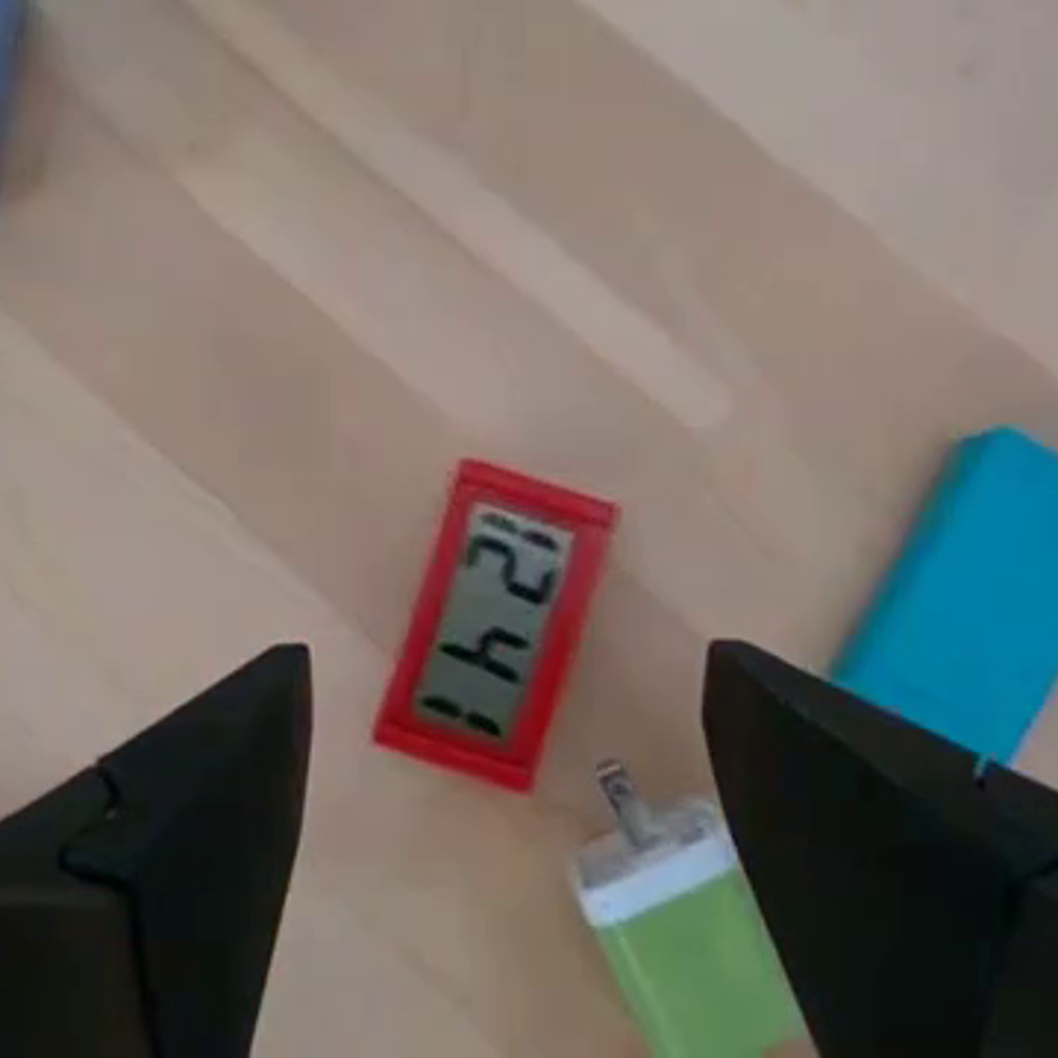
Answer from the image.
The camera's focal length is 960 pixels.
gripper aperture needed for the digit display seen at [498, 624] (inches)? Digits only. 1.4
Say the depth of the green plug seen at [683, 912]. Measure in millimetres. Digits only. 171
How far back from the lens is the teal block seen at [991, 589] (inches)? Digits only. 7.4
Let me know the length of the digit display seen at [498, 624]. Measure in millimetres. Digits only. 62
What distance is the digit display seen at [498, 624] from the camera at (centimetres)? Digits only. 19.7
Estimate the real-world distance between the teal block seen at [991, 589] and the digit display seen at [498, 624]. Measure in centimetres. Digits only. 9.8
